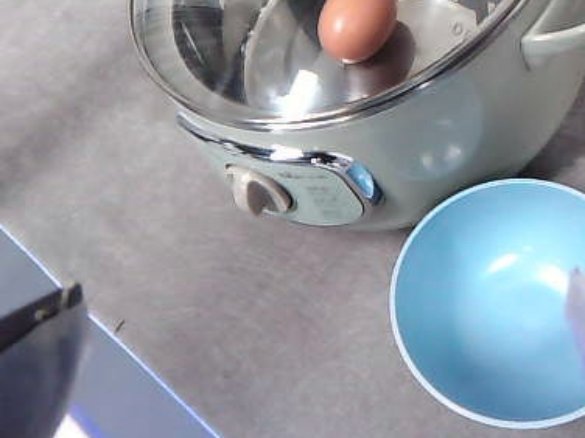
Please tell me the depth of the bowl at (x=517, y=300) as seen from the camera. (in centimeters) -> ~37.1 cm
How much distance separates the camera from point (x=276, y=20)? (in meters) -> ~0.446 m
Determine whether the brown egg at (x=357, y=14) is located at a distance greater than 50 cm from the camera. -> No
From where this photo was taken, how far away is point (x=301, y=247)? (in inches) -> ~17.8 in
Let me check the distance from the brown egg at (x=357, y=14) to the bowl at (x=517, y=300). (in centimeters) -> ~18.2 cm
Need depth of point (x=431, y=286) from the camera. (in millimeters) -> ~374 mm
